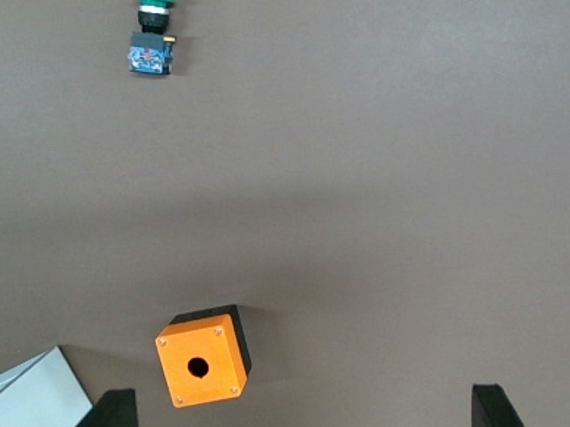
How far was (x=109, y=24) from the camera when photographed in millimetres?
601

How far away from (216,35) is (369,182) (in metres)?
0.219

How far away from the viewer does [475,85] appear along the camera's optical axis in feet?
1.839

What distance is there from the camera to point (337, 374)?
2.107 feet

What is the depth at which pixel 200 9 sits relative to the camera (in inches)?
23.02

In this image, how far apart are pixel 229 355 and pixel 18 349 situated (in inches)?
10.56

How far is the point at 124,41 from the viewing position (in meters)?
0.602

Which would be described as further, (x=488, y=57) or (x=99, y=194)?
(x=99, y=194)

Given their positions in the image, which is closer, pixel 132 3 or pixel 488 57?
pixel 488 57

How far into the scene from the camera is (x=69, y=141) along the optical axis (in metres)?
0.631

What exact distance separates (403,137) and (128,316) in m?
0.363

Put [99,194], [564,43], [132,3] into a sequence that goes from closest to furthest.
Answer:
[564,43]
[132,3]
[99,194]

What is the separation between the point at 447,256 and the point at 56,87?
45.3 cm

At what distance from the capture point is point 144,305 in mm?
656

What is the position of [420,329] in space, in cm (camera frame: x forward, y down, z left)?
(61.9, 12.7, -15.0)

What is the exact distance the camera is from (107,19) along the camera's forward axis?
600 millimetres

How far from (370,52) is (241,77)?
0.136 metres

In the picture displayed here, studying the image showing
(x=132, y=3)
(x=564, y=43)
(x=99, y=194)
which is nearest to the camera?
(x=564, y=43)

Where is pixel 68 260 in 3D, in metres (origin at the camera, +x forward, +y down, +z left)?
(0.657, 0.051, 0.238)

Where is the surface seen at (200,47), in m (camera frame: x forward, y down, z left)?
(0.593, -0.172, 0.086)

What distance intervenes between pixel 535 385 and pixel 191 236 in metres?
0.414

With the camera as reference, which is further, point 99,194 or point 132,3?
point 99,194

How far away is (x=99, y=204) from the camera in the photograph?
25.21 inches
